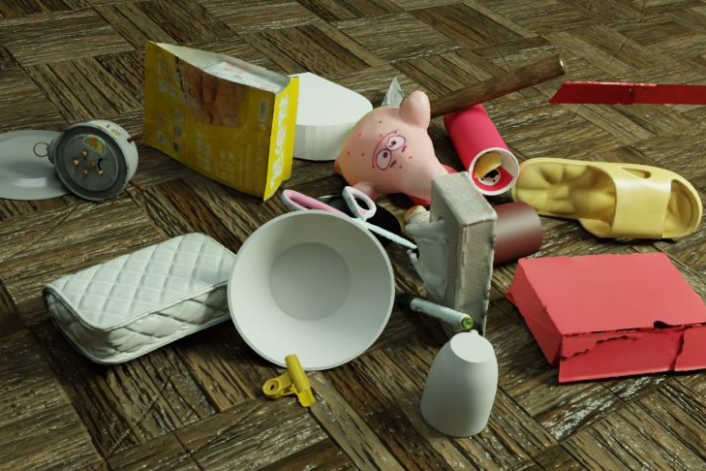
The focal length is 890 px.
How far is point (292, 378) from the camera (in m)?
0.885
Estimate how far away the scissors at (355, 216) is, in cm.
106.8
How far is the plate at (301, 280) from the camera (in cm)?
94.2
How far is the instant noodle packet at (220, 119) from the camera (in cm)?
120.7
